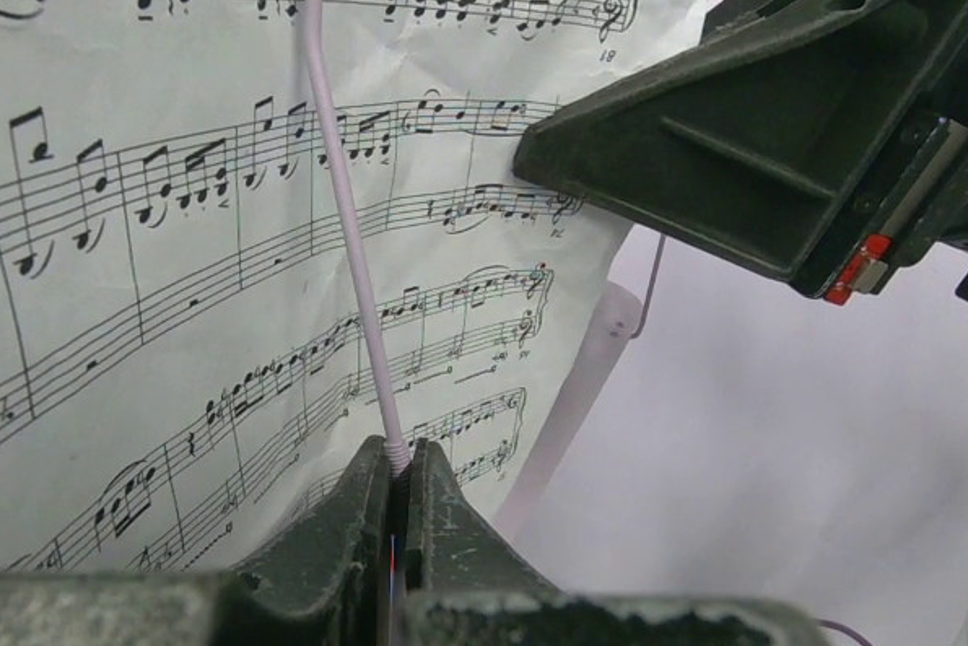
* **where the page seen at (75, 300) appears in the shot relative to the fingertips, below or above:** above
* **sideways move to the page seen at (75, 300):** left by 5 centimeters
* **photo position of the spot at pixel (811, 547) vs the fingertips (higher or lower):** lower
